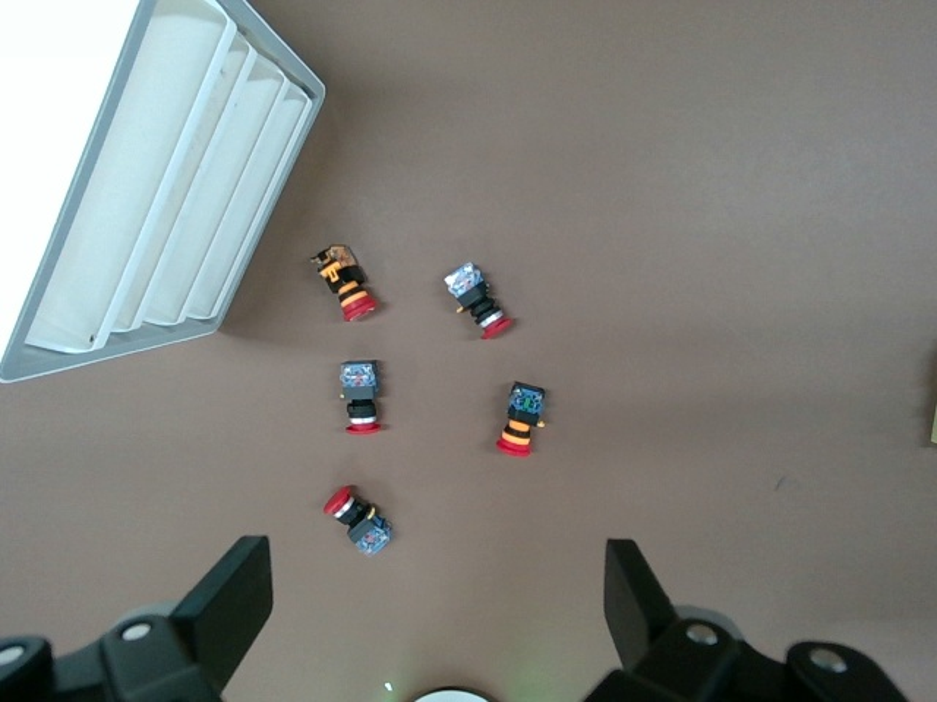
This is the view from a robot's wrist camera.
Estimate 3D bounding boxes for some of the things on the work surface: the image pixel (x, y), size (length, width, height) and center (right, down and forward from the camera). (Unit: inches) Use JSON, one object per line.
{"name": "small toy figurine", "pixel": [337, 265], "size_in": [3.0, 1.4, 1.4], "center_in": [-5.0, -2.9, 23.6]}
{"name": "small toy figurine", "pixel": [467, 284], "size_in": [3.1, 1.4, 1.1], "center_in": [0.4, -2.0, 23.7]}
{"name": "small toy figurine", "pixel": [359, 380], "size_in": [3.1, 1.5, 1.2], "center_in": [-4.5, 2.0, 24.4]}
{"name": "small toy figurine", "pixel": [369, 531], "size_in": [3.2, 1.6, 1.0], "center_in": [-4.8, 7.5, 25.4]}

